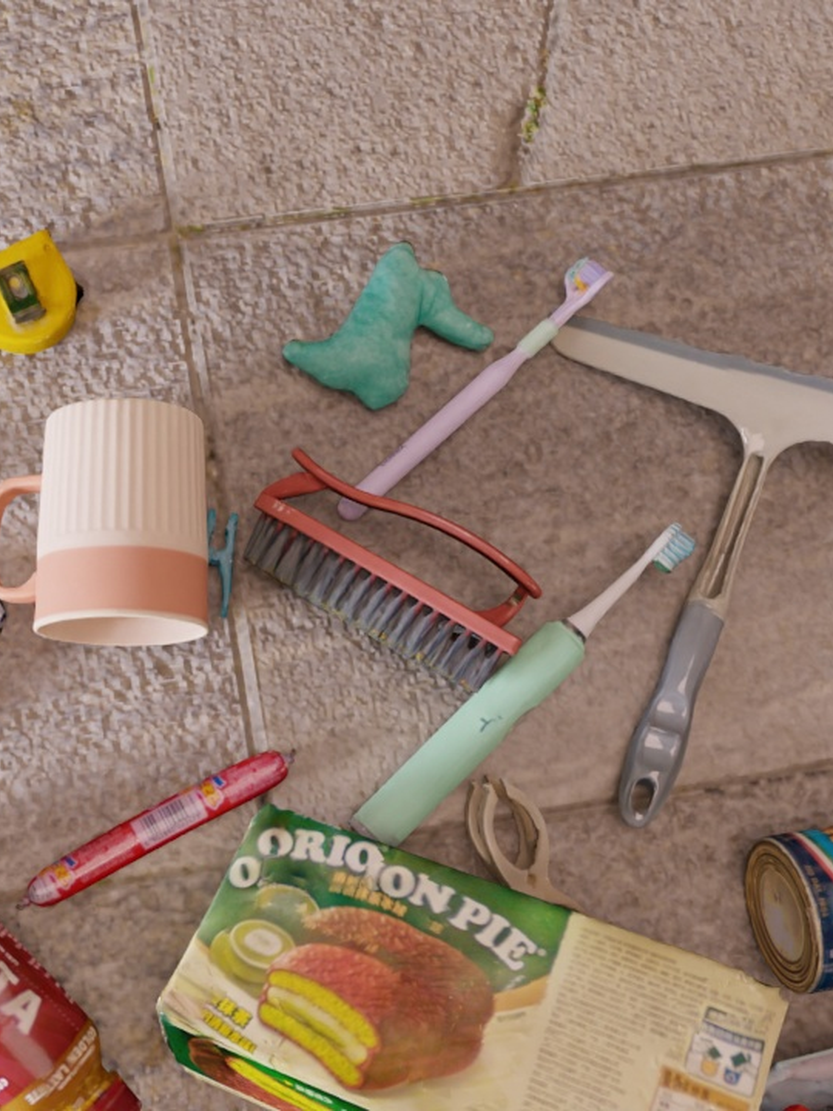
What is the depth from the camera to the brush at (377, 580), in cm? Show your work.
Opposite edges: (256, 496), (520, 641)
True size parallel to the image plane ≈ 14.9 cm
Size in the image = √((520 − 256)² + (641 − 496)²) = 301 px
Focal length ≈ 1420 px
Distance = focal length × true size / size in the image = 1420 × 14.9 / 301 = 70.3 cm
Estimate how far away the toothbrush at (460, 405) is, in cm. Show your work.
Opposite edges: (601, 264), (348, 519)
True size parallel to the image plane ≈ 18.7 cm
Size in the image = √((601 − 348)² + (519 − 264)²) = 359 px
Distance = focal length × true size / size in the image = 1420 × 18.7 / 359 = 74.0 cm
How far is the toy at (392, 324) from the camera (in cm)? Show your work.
Opposite edges: (327, 387), (445, 277)
True size parallel to the image plane ≈ 8.5 cm
Size in the image = √((445 − 327)² + (387 − 277)²) = 161 px
Distance = focal length × true size / size in the image = 1420 × 8.5 / 161 = 75.0 cm
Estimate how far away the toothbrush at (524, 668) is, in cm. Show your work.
Opposite edges: (368, 836), (679, 525)
True size parallel to the image plane ≈ 21.7 cm
Size in the image = √((679 − 368)² + (836 − 525)²) = 440 px
Distance = focal length × true size / size in the image = 1420 × 21.7 / 440 = 70.0 cm
